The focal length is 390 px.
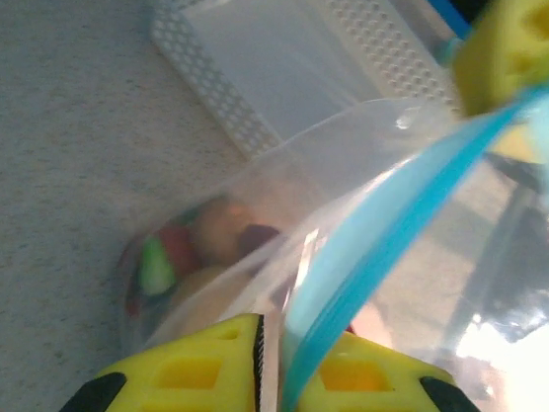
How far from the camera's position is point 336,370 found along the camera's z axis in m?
0.07

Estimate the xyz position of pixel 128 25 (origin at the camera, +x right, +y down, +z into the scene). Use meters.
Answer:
(-0.153, -0.190, 0.393)

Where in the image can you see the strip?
(385, 235)

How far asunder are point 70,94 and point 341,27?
35.0 centimetres

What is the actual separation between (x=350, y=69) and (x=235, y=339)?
490mm

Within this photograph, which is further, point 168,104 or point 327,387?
point 168,104

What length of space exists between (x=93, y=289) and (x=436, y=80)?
44.6 centimetres

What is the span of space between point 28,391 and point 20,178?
168 mm

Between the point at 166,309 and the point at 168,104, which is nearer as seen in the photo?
the point at 166,309

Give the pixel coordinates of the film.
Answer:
(198, 244)

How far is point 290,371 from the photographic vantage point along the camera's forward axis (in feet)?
0.22

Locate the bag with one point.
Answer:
(291, 170)

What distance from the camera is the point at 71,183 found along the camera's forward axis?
33.3 centimetres

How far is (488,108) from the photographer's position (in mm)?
105

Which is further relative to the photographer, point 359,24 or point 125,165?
point 359,24

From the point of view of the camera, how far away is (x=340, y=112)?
48.2 cm

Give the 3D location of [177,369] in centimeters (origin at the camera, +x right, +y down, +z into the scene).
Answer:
(-1.8, 3.0, 7.1)

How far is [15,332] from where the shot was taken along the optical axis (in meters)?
0.29

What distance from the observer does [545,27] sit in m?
0.11

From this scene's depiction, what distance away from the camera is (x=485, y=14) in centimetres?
11.1
